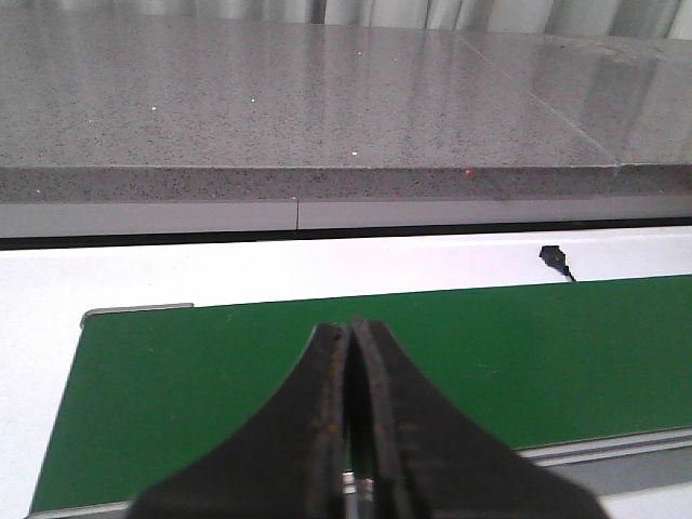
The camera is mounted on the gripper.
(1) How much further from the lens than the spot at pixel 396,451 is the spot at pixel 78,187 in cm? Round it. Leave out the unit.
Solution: 47
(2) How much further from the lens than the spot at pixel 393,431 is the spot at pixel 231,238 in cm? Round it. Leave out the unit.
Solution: 54
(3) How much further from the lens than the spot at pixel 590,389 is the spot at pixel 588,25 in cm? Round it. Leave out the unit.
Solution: 87
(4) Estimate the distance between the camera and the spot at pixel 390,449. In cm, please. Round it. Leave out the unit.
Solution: 7
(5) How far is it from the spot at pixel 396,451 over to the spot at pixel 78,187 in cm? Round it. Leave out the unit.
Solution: 55
